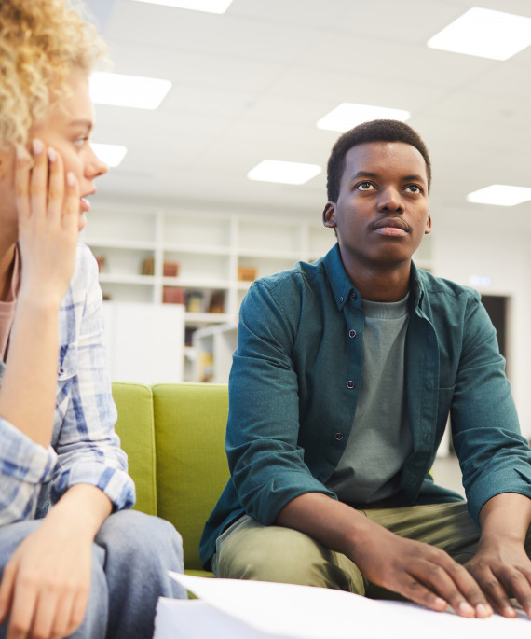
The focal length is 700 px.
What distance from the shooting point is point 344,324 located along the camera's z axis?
58.4 inches

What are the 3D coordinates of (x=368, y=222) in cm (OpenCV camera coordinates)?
(22, -21, 148)

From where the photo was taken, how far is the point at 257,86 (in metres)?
4.99

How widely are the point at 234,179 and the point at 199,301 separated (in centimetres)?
165

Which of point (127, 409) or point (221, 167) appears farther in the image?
point (221, 167)

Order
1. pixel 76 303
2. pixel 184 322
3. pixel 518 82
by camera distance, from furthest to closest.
1. pixel 184 322
2. pixel 518 82
3. pixel 76 303

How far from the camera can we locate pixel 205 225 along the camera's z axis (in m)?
8.59

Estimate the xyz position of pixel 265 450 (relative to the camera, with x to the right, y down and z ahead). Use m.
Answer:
(0.00, 0.23, 1.25)

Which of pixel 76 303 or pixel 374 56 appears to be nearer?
pixel 76 303

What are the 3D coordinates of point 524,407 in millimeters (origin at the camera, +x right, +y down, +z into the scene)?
(3588, 1211, 9641)

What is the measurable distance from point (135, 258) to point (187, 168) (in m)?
1.62

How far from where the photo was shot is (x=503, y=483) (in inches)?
49.8

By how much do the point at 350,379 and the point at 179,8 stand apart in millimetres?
3147

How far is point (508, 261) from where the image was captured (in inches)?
385

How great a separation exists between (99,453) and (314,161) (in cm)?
612

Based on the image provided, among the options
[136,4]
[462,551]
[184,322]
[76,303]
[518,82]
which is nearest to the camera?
[76,303]

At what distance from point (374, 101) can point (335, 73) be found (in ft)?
1.90

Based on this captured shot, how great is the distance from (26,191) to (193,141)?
18.5ft

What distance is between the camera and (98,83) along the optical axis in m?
4.98

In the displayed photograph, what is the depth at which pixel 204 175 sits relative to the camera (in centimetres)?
743

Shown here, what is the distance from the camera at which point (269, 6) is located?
12.6 feet

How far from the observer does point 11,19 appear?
0.87 meters

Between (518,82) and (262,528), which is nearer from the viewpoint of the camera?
(262,528)
